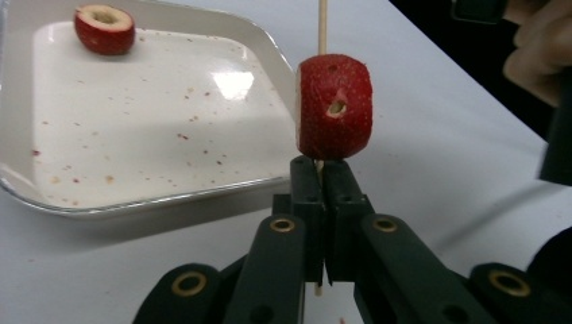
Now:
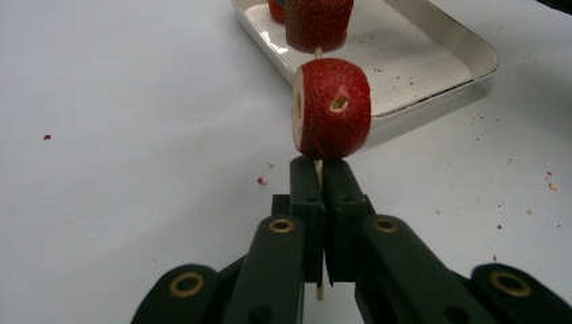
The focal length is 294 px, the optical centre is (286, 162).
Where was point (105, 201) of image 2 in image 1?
out of view
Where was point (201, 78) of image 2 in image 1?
out of view
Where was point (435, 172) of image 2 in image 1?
hidden
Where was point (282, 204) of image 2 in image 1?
on the gripper
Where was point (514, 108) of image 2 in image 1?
hidden
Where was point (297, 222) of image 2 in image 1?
on the gripper
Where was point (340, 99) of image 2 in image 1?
moved
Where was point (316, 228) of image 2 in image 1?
on the gripper
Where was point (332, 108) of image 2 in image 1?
moved
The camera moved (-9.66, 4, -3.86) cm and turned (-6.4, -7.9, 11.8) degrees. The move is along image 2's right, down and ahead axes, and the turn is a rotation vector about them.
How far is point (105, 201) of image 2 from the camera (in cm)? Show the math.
Same point in image 1: out of view, so can't triangulate
Depth by eye ≈ 12.2 cm
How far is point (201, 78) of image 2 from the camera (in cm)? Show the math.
Same point in image 1: out of view, so can't triangulate
Depth by eye ≈ 17.3 cm
